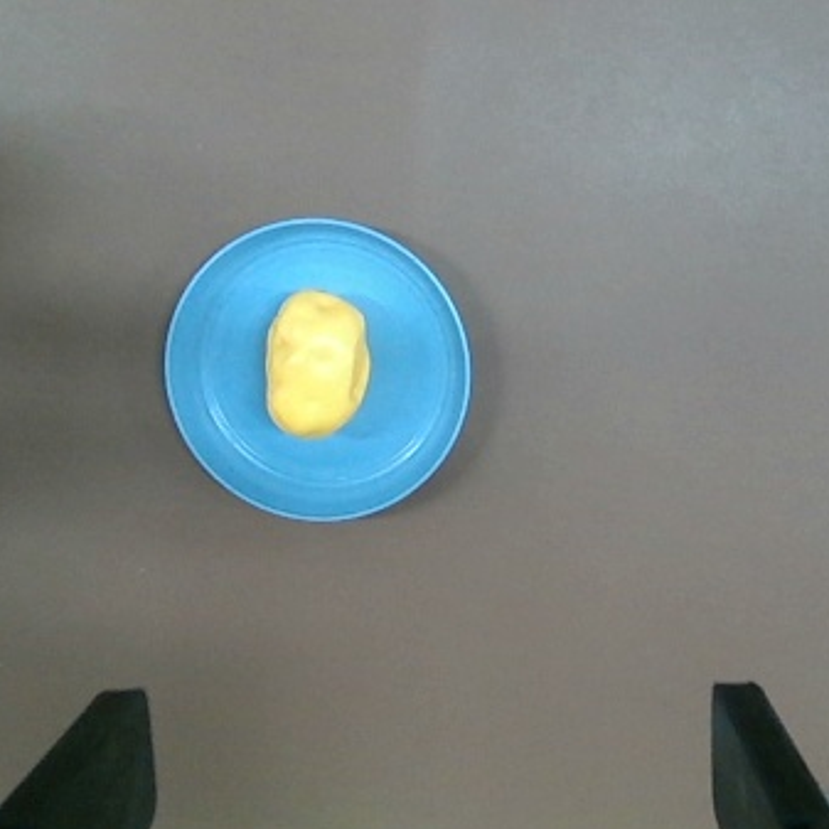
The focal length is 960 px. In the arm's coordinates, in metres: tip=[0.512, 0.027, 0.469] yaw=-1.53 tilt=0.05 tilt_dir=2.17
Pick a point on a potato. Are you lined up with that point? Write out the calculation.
Potato: pixel (316, 362)
Where the gripper would land: (504, 342)
Gap right in the image: about -0.115 m
Gap up in the image: about -0.005 m
Image right, in the arm's axes = (cos(yaw), sin(yaw)) = (cos(-1.53), sin(-1.53)) = (0.041, -0.999)
Image up, in the arm's axes = (-sin(yaw), cos(yaw)) = (0.999, 0.041)
Move = gap right * image right + gap up * image up = -0.115 * (0.041, -0.999) + (-0.005) * (0.999, 0.041) = (-0.010, 0.115) m
Goal = tip + move = (0.512, 0.027) + (-0.010, 0.115) = (0.502, 0.142) m
Length of the move = sqrt((-0.010)^2 + 0.115^2) = 0.115 m
Lined up (within 0.02 m)? 0.115 >= 0.02, so no
